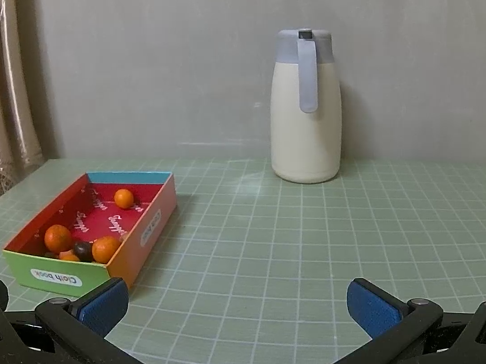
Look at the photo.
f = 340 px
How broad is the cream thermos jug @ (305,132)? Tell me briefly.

From the image, the width of the cream thermos jug @ (305,132) is estimated at 11.8 cm.

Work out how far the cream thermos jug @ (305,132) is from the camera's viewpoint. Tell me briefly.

The camera sees the cream thermos jug @ (305,132) at a depth of 52.7 cm.

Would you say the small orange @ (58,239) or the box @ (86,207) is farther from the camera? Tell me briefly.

Depth comparison of the small orange @ (58,239) and the box @ (86,207): the farther is the box.

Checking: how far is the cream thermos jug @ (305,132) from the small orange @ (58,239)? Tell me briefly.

The cream thermos jug @ (305,132) and the small orange @ (58,239) are 40.6 cm apart.

